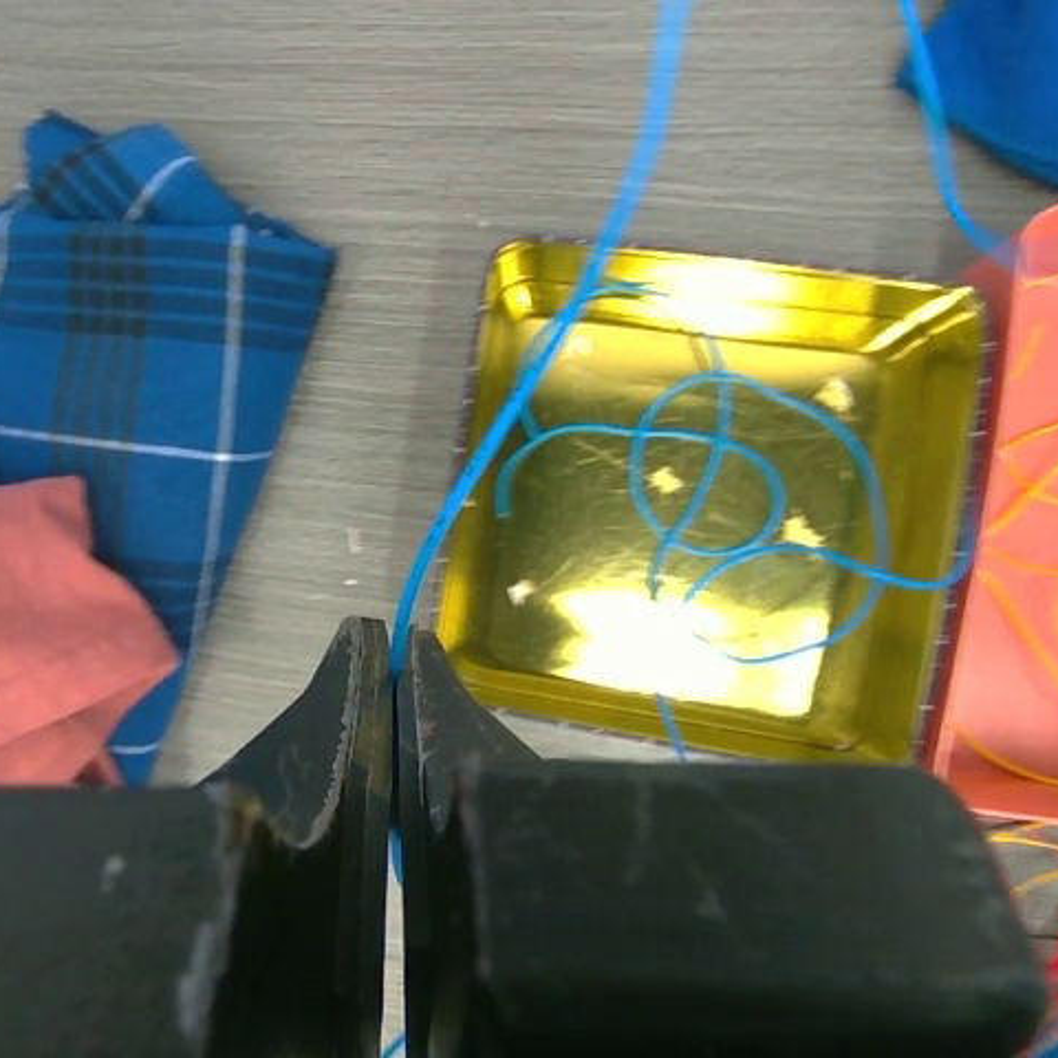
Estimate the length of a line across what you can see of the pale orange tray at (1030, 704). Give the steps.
True size ≈ 18.8 cm
Edges: (1020, 236), (1020, 816)
Size in the image = 816 - 236 = 580 px
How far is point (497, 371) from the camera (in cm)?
33.3
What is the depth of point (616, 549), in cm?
35.0
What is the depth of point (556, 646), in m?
0.352
